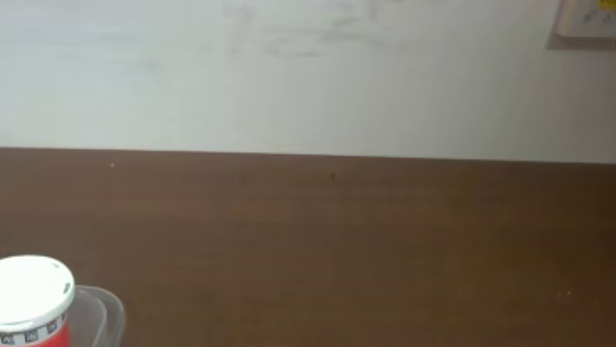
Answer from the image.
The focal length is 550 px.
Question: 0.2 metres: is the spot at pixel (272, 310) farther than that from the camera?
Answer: yes

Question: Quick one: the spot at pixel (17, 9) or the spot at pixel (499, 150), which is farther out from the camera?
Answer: the spot at pixel (499, 150)

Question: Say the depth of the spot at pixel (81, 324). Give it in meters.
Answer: 0.214 metres

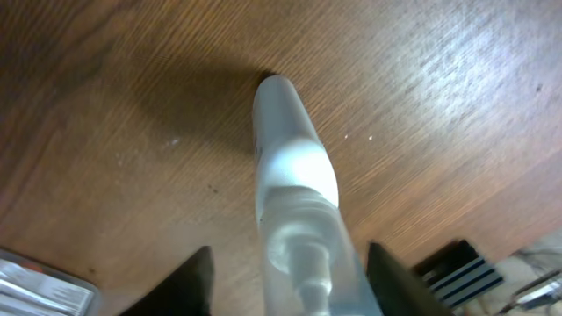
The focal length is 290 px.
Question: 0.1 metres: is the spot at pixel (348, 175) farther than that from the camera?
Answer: yes

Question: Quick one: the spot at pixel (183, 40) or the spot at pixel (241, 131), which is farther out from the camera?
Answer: the spot at pixel (241, 131)

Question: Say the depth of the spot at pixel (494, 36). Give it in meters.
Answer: 0.173 metres

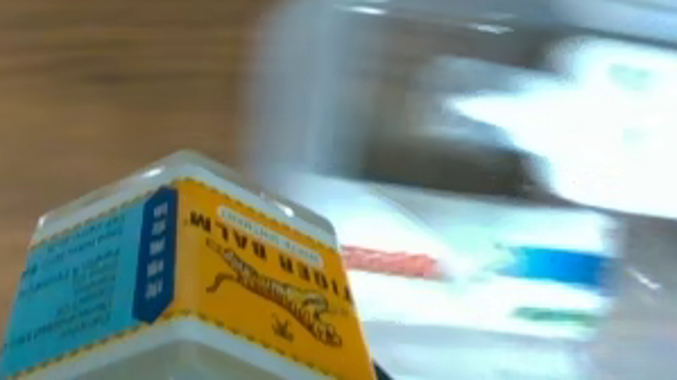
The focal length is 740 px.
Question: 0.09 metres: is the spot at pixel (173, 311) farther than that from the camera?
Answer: no

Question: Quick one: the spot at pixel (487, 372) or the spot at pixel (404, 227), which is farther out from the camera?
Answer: the spot at pixel (487, 372)

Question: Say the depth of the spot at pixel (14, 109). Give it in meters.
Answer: 0.236 metres

